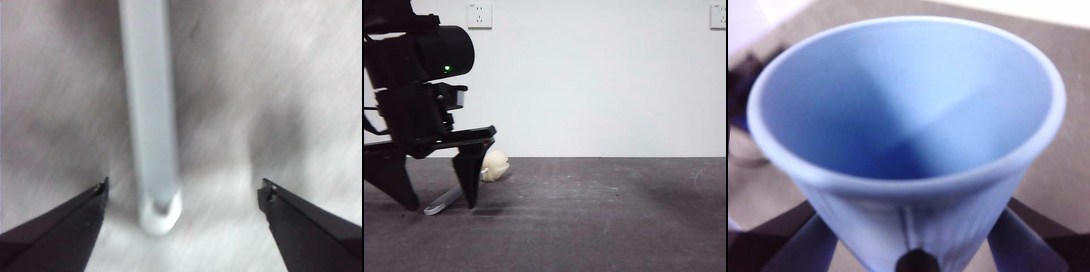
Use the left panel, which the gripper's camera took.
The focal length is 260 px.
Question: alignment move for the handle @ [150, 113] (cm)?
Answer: 1.9 cm to the left / 3.5 cm up.

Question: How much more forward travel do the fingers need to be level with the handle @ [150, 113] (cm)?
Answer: Approx. 1.7 cm.

